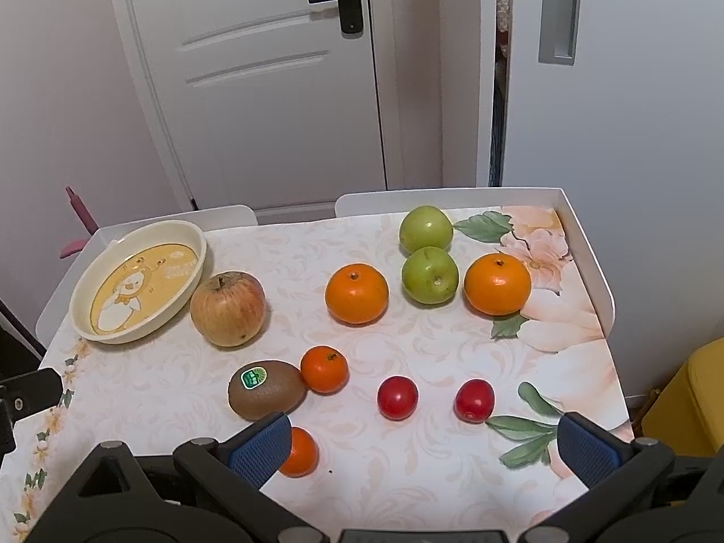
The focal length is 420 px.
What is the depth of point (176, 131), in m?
1.195
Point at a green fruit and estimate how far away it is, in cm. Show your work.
Location: (429, 276)
Endpoints: (430, 246), (430, 305)
Size in pixels = 305 - 246 = 59 px
Physical size ~ 5.5 cm
Depth = focal length * physical size / size in pixels = 420 * 5.5 / 59 = 39.2 cm
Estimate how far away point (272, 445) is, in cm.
11.5
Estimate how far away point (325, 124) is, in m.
1.247
